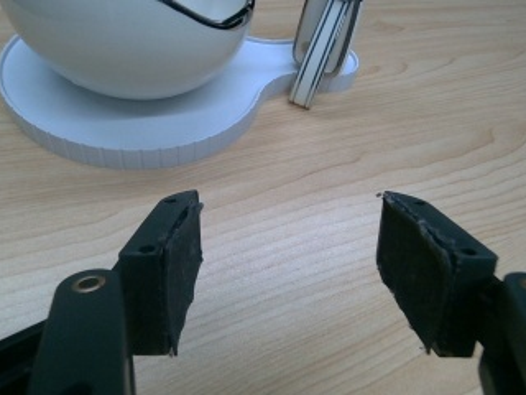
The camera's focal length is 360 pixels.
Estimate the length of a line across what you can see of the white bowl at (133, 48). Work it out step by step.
Actual size ≈ 10.4 cm
Edge pixels: (33, 49), (237, 49)
Size in pixels = 237 − 33 = 204 px
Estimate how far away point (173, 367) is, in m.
0.147
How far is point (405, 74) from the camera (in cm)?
32.2
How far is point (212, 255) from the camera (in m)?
0.181
